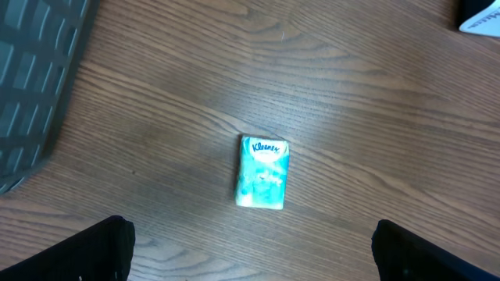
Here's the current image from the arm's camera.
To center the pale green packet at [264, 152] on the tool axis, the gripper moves 1 cm right and 6 cm down.
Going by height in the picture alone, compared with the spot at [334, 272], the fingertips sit higher.
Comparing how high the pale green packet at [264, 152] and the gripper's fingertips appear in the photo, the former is higher.
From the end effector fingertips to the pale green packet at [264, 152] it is 17 cm.
